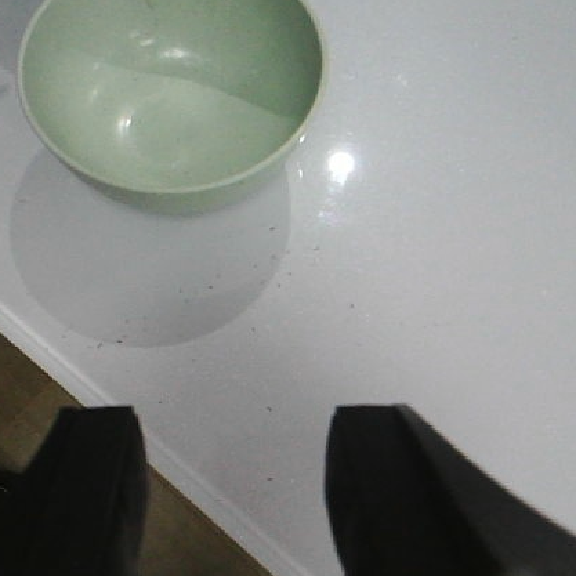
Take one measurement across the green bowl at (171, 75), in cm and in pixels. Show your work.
Actual span ≈ 12.7 cm
Opposite edges: (20, 84), (321, 84)
Span in pixels = 321 - 20 = 301 px
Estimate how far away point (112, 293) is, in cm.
31.9
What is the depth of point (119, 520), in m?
0.091
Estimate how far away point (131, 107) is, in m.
0.344
